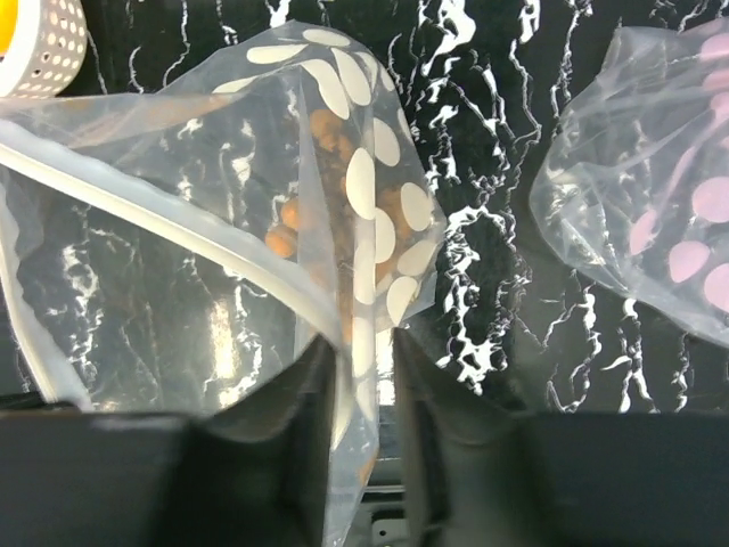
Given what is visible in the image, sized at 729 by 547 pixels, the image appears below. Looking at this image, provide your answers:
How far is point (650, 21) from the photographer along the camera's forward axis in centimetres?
31.4

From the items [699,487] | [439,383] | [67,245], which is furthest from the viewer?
[67,245]

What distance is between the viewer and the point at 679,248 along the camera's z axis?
0.253 metres

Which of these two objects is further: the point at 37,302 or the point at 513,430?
the point at 37,302

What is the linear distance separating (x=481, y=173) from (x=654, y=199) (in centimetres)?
12.2

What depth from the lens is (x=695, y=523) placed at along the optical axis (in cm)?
2.9

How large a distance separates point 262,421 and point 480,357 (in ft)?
1.048

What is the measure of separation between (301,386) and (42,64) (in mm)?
295

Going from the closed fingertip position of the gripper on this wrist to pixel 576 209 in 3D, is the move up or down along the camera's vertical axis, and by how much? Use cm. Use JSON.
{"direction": "up", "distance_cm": 6.0}

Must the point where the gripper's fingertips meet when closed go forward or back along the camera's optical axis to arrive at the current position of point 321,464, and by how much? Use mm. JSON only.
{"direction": "back", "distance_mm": 43}

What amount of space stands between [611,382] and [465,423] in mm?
362

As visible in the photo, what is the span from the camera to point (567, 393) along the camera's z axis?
377 millimetres

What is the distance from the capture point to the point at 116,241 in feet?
1.157

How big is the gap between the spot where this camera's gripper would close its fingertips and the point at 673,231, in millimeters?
208

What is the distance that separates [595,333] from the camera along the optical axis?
36.5 centimetres

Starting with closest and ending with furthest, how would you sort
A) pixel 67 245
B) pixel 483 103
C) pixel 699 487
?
1. pixel 699 487
2. pixel 483 103
3. pixel 67 245

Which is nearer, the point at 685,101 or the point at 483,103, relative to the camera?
the point at 685,101

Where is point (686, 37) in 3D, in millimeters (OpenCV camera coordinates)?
(196, -149, 273)

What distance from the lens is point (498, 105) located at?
1.075ft

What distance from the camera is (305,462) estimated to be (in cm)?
8.2

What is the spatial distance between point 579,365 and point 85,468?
0.396 metres

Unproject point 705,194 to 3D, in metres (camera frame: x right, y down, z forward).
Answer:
(0.191, -0.048, 0.250)

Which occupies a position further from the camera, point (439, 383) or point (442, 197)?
point (442, 197)

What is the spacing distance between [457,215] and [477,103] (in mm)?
84

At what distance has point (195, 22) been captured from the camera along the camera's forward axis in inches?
12.51

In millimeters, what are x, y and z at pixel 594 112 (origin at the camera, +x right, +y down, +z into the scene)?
(157, -116, 310)

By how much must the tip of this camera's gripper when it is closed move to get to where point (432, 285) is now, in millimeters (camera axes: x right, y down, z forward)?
(52, -14, 209)
